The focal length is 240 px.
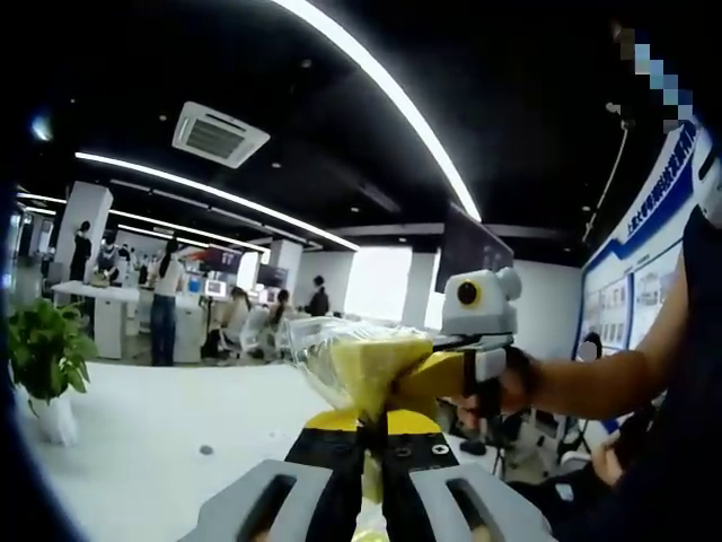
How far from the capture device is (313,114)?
172.9cm

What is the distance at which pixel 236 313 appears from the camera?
248.1cm

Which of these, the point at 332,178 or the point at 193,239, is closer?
the point at 332,178

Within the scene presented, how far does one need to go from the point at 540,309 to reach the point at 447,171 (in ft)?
10.058

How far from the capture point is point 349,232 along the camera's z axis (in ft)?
15.660

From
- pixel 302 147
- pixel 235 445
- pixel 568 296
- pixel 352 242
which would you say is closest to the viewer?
pixel 235 445

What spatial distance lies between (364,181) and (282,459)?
315.9 cm

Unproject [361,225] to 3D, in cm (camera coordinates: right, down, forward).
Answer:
(-25.0, -136.5, 463.3)

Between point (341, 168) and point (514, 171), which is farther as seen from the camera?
point (341, 168)

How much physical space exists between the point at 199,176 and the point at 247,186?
916 mm

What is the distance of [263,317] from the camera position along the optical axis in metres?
2.797

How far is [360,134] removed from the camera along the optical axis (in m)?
2.040

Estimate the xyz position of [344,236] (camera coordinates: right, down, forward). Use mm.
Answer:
(-668, -1295, 5287)

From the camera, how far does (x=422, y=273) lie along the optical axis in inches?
190.90

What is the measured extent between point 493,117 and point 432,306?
365.9cm

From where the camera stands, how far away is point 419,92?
1.329 m

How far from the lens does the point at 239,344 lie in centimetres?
242.3
